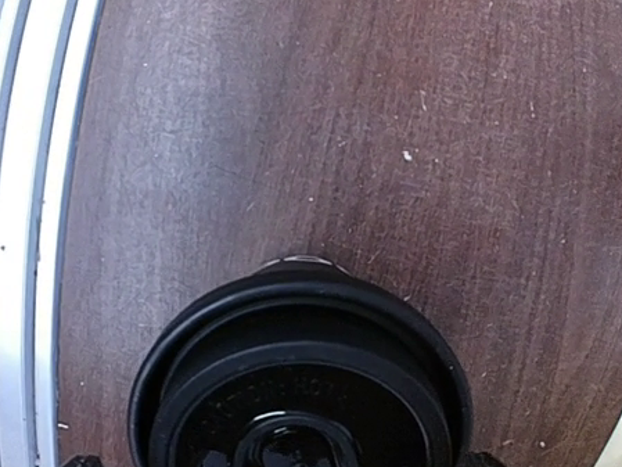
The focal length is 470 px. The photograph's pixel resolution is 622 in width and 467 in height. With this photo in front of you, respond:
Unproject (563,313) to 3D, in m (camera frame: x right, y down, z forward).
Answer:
(0.133, 0.041, 0.221)

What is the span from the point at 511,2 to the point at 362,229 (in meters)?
0.137

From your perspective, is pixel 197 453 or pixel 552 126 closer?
pixel 197 453

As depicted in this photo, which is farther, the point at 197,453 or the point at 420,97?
the point at 420,97

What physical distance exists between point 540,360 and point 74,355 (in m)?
0.244

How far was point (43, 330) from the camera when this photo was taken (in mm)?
212

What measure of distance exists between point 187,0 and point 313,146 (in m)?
0.091

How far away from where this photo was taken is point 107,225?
0.679ft

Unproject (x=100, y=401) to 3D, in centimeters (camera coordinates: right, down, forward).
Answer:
(-10.9, 8.8, 21.8)

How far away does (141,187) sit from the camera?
0.674ft

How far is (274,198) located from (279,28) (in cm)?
7.8

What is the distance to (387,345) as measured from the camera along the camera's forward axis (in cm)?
9.9

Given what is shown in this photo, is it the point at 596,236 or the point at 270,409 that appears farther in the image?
the point at 596,236

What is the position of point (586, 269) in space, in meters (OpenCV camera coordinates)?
(0.145, 0.018, 0.219)

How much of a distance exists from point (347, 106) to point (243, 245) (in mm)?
78

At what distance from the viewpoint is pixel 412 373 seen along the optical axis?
3.76 inches

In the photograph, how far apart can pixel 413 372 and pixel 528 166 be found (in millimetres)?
154

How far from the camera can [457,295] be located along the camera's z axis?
8.56 inches

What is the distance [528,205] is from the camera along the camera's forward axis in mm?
213

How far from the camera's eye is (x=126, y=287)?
21.1 cm

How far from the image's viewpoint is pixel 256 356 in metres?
0.092
